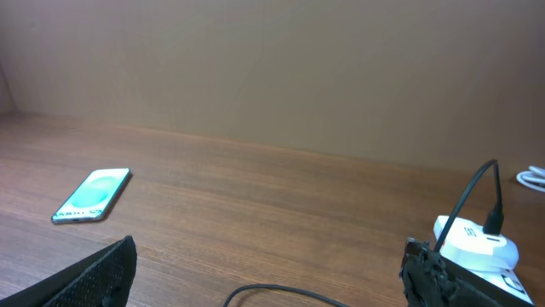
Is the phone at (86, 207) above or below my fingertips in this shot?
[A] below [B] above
[B]
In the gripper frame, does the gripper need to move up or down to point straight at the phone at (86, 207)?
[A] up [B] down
[B]
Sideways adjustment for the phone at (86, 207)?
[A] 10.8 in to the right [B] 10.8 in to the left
[B]
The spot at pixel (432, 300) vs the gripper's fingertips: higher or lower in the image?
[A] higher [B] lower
[B]
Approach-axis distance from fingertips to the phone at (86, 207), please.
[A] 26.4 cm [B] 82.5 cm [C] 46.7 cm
[A]
